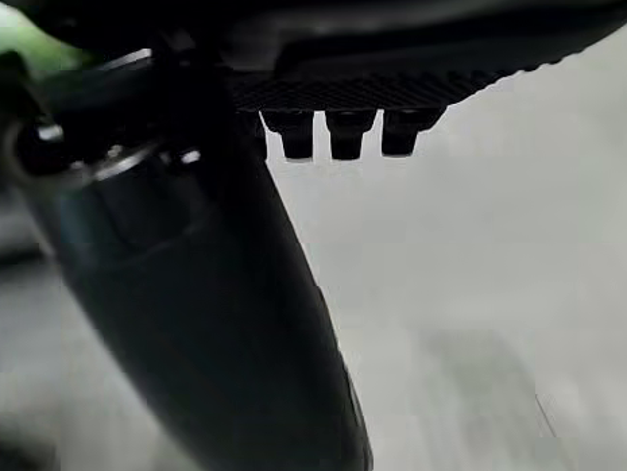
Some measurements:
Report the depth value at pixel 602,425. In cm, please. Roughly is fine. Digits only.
58
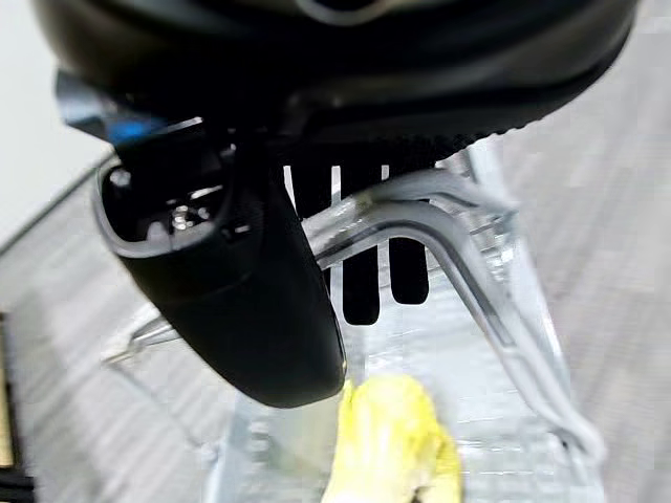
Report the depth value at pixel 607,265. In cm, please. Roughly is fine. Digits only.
66
